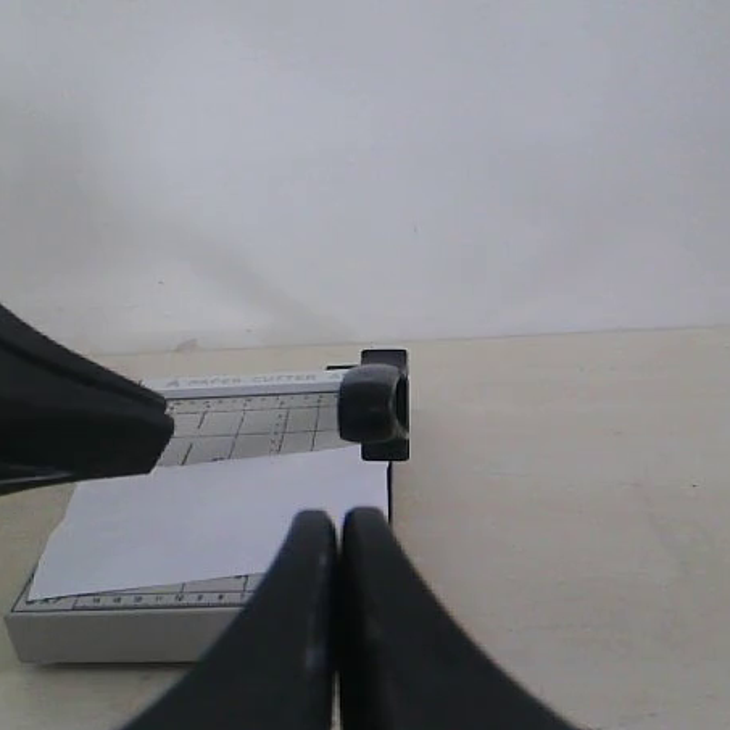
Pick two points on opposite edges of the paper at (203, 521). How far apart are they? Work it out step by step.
Actual size ≈ 18.3 cm
Edges: (48, 540), (388, 499)
Apparent size = √((388 − 48)² + (540 − 499)²) = 342 px
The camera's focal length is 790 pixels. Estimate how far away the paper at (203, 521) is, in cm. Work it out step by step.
Depth = focal length × actual size ÷ apparent size = 790 × 18.3 ÷ 342 = 42.3 cm
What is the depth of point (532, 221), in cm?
63.7
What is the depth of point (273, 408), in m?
0.53
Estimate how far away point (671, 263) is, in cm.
64.4
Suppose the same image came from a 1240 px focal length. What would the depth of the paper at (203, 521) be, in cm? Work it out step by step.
Depth = focal length × actual size ÷ apparent size = 1240 × 18.3 ÷ 342 = 66.4 cm
